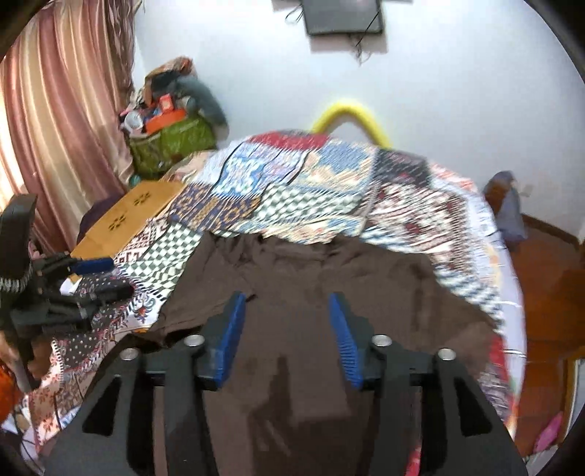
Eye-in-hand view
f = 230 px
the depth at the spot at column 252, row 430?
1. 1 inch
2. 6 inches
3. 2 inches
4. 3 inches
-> 2.
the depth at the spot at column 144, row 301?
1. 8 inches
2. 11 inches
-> 2.
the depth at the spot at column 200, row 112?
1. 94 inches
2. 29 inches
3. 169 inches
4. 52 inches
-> 4.
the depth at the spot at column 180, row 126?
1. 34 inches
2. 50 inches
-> 2.
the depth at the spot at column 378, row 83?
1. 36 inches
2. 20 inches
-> 1.
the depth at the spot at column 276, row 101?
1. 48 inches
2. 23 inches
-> 1.
